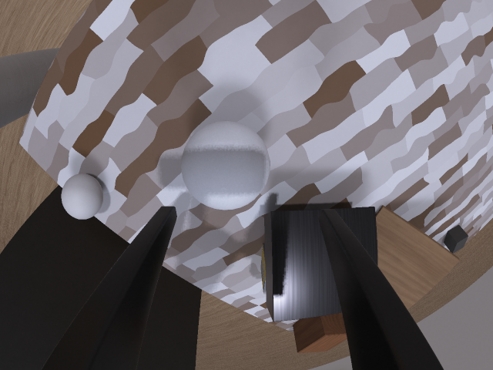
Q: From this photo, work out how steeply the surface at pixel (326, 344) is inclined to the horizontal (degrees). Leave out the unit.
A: 0
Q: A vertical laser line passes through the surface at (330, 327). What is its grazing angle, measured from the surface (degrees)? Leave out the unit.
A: 0
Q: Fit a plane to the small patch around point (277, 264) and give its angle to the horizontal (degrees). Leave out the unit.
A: 45
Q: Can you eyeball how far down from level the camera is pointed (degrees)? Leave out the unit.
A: 58
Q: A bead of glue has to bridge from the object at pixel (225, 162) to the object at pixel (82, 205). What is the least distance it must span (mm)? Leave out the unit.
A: 84
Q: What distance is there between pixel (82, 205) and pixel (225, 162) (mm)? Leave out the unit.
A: 126
